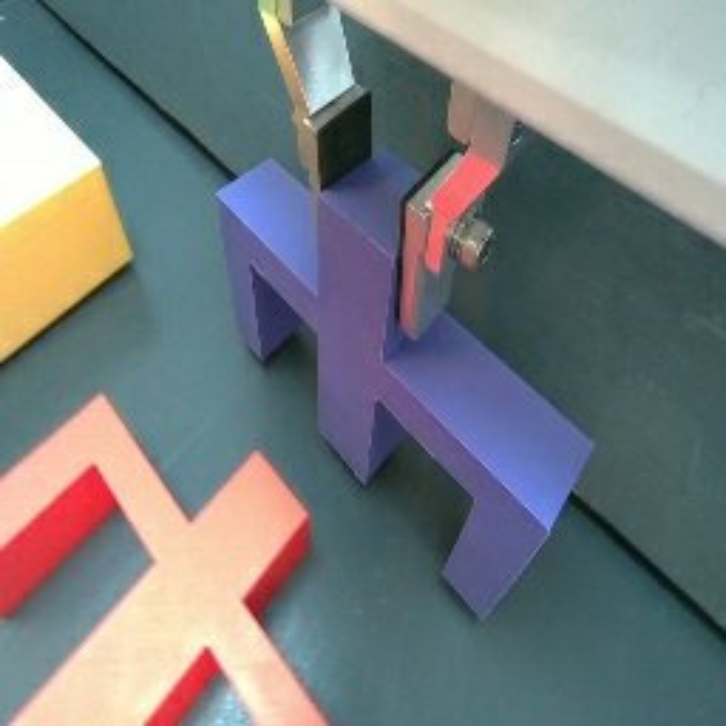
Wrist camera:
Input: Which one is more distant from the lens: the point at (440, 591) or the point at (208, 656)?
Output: Looks like the point at (440, 591).
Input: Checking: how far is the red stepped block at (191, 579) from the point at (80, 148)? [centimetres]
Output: 17.2 cm
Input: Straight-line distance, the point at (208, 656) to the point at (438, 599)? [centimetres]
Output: 9.4 cm or so.
